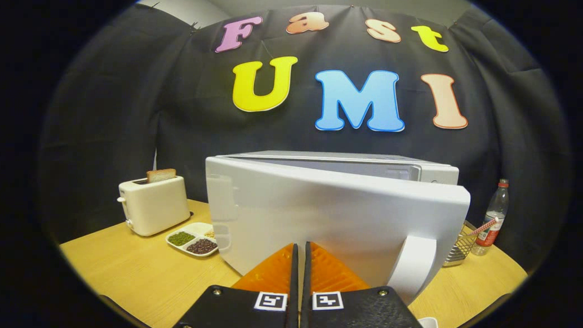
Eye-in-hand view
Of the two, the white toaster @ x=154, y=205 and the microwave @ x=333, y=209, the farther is the white toaster.
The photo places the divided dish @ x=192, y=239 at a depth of 0.378 m.
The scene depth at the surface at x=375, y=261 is 0.106 m.
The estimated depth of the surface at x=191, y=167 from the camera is 0.764 m.
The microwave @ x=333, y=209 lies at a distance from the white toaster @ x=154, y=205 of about 0.490 m.
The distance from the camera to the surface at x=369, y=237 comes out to 0.110 m.
